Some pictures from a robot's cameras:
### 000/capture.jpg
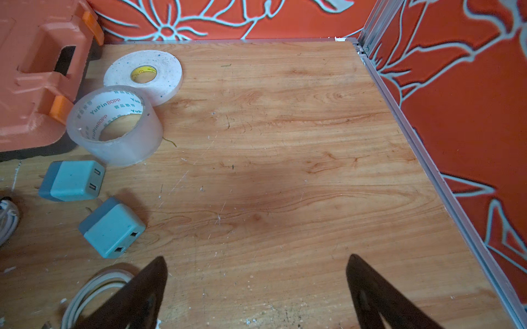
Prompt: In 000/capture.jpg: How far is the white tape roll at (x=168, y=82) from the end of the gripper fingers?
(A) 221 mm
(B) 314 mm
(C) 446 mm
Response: (B)

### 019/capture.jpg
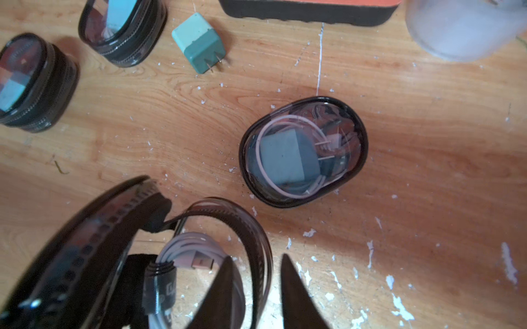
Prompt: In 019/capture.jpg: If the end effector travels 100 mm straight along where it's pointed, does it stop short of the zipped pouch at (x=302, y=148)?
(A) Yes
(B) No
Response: (B)

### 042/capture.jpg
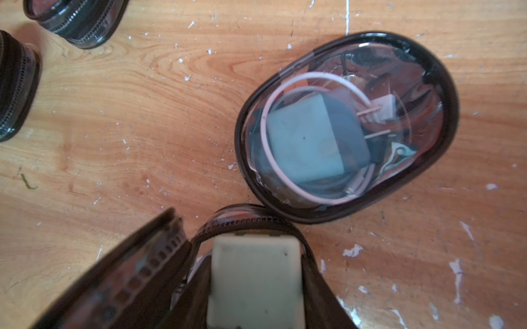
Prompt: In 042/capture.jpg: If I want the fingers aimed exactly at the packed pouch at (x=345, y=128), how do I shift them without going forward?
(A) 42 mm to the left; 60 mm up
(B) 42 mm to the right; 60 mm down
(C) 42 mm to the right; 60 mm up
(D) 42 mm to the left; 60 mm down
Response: (C)

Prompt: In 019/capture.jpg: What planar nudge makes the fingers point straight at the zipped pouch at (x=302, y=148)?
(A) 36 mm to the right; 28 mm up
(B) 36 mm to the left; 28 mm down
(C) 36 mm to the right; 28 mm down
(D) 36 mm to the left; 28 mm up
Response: (A)

